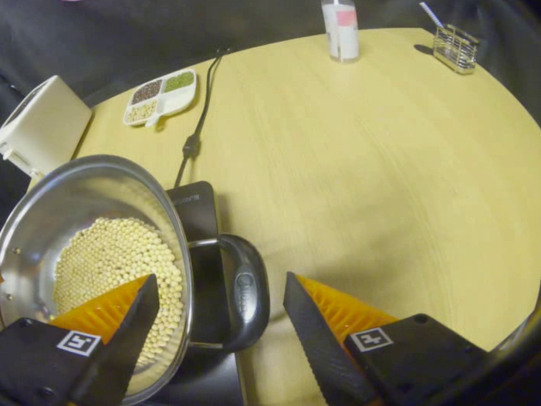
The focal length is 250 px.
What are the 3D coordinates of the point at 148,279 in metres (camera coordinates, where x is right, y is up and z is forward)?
(-0.070, -0.054, 0.130)

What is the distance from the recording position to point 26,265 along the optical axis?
18.2cm

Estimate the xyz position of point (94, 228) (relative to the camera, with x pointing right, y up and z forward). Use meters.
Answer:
(-0.191, -0.037, 0.224)

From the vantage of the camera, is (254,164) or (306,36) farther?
(306,36)

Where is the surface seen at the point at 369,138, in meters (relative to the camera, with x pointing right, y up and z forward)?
(0.136, 0.092, 0.306)

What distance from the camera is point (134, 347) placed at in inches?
3.44

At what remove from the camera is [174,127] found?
1.241ft

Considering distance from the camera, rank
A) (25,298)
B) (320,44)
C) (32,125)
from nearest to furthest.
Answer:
(25,298)
(32,125)
(320,44)

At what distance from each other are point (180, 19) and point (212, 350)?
64.3 centimetres

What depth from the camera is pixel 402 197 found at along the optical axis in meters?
0.259

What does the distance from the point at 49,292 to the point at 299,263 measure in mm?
295

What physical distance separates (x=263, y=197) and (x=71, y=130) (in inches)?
17.45

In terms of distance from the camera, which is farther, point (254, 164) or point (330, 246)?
point (254, 164)

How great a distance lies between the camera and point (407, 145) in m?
0.289

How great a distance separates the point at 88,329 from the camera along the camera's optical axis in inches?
2.80

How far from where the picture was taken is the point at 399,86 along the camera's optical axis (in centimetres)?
34.4

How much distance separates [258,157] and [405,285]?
9.81 inches

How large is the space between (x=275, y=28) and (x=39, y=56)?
608 millimetres

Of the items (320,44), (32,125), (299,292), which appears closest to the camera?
(299,292)

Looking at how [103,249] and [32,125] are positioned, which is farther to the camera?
[32,125]

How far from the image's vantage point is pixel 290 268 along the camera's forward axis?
24.4cm

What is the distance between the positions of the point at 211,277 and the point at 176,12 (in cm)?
57.4

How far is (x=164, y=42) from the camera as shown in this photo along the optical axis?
1.383 ft
